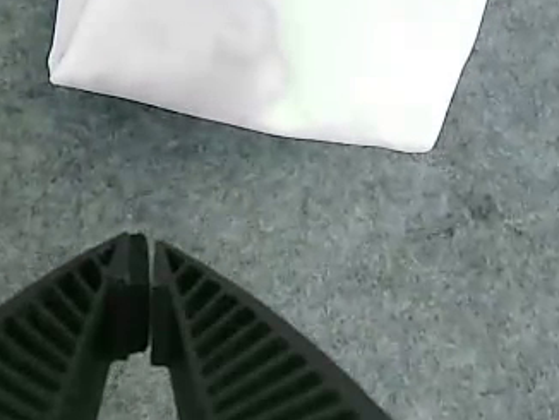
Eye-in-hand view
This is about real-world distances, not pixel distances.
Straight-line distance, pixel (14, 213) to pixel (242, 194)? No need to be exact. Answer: 9 cm
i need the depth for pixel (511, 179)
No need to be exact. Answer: 34 cm
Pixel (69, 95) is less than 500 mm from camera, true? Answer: yes
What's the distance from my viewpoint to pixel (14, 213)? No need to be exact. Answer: 28 cm
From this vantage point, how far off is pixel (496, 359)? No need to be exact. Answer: 34 cm
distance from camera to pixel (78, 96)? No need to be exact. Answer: 29 cm
